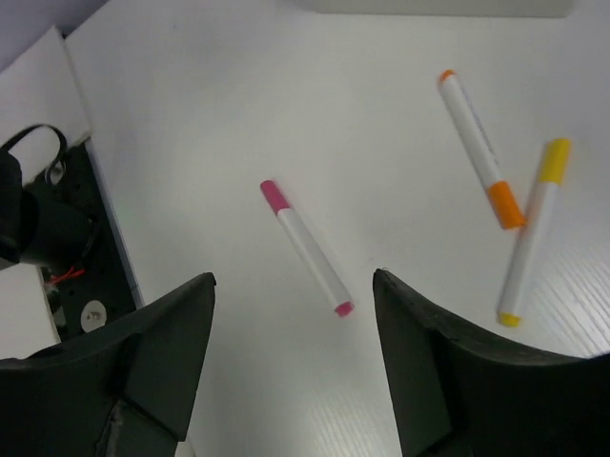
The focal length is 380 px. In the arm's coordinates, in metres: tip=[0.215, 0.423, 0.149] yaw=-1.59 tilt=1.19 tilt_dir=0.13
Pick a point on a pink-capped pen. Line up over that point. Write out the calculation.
Pink-capped pen: at (297, 232)
Going straight down, the gripper lands at: (360, 306)
Offset right in the image ≈ -0.043 m
Offset up in the image ≈ 0.055 m
Image right, in the arm's axes = (cos(yaw), sin(yaw)) = (cos(-1.59), sin(-1.59)) = (-0.019, -1.000)
Image up, in the arm's axes = (-sin(yaw), cos(yaw)) = (1.000, -0.019)
Move = offset right · image right + offset up · image up = -0.043 · (-0.019, -1.000) + 0.055 · (1.000, -0.019) = (0.056, 0.042) m
New position = tip + move = (0.215, 0.423) + (0.056, 0.042) = (0.271, 0.465) m
Length of the move = √(0.056² + 0.042²) = 0.070 m
Already lined up (within 0.02 m)? 0.070 ≥ 0.02, so no
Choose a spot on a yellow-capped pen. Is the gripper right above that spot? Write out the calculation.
Yellow-capped pen: at (532, 235)
Going straight down, the gripper lands at: (360, 306)
Offset right in the image ≈ 0.111 m
Offset up in the image ≈ 0.038 m
Image right, in the arm's axes = (cos(yaw), sin(yaw)) = (cos(-1.59), sin(-1.59)) = (-0.019, -1.000)
Image up, in the arm's axes = (-sin(yaw), cos(yaw)) = (1.000, -0.019)
Move = offset right · image right + offset up · image up = 0.111 · (-0.019, -1.000) + 0.038 · (1.000, -0.019) = (0.036, -0.112) m
New position = tip + move = (0.215, 0.423) + (0.036, -0.112) = (0.251, 0.311) m
Length of the move = √(0.036² + (-0.112)²) = 0.118 m
Lined up (within 0.02 m)? 0.118 ≥ 0.02, so no
